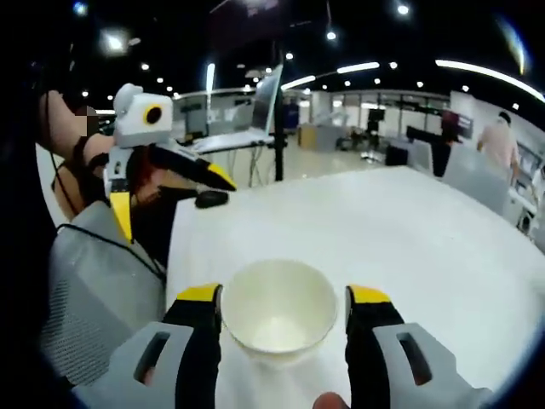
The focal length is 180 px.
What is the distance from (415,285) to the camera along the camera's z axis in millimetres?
215

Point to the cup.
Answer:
[278, 308]

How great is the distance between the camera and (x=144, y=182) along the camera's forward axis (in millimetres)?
207

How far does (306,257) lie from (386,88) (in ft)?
20.961

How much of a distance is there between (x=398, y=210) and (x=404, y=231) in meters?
0.114

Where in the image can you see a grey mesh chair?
(94, 282)

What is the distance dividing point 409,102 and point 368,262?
6.293 m

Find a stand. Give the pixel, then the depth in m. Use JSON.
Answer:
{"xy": [278, 145], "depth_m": 0.690}

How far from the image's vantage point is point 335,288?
0.235 metres

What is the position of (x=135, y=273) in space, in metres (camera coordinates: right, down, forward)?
(-0.211, 0.096, 0.186)

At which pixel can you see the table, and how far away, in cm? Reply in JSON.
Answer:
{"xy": [409, 239], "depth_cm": 32.0}

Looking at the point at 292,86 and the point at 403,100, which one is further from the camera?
the point at 292,86

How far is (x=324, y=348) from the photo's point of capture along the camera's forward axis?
0.155 metres

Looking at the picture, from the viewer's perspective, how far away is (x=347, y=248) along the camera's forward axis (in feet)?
1.026

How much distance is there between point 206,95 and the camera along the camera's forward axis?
5.175 meters

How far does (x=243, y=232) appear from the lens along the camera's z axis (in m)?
0.362

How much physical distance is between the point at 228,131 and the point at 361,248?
6615 millimetres

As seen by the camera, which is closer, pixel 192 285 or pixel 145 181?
pixel 145 181

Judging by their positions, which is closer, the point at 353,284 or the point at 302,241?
the point at 353,284

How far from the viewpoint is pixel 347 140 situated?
519.5 cm

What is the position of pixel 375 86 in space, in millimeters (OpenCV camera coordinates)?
(3037, -3937, 4329)
